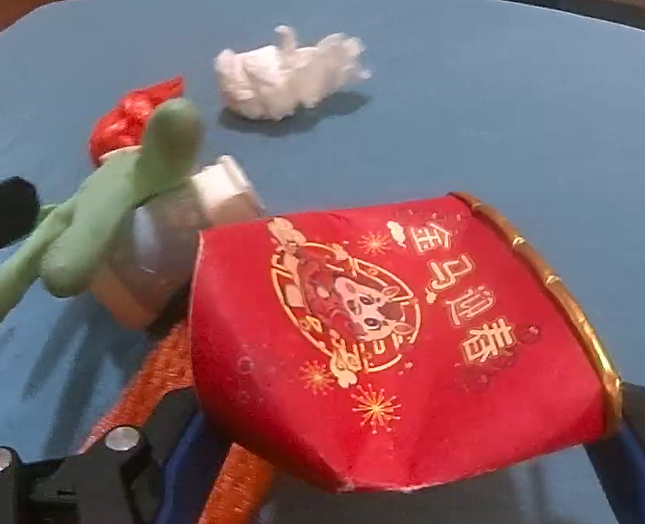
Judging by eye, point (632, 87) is 25.2 centimetres from the camera.
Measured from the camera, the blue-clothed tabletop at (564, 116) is 24.5 centimetres away.
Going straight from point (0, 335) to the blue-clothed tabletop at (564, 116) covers 34.6 centimetres.
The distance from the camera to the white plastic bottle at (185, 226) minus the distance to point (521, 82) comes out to -10.4 centimetres.
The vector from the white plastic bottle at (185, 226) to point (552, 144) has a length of 18.8 centimetres.
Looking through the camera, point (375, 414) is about 8.2 centimetres away.
